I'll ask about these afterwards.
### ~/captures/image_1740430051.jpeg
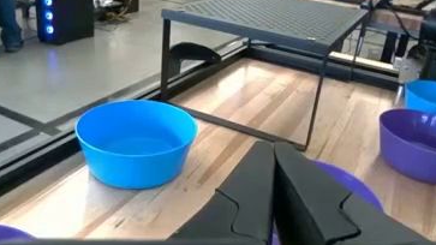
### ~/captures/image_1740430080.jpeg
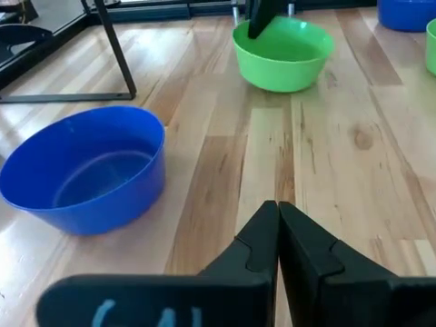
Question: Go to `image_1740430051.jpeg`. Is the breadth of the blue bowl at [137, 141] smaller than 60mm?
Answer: no

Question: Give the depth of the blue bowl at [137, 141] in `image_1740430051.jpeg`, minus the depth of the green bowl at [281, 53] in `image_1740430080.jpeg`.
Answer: 68mm

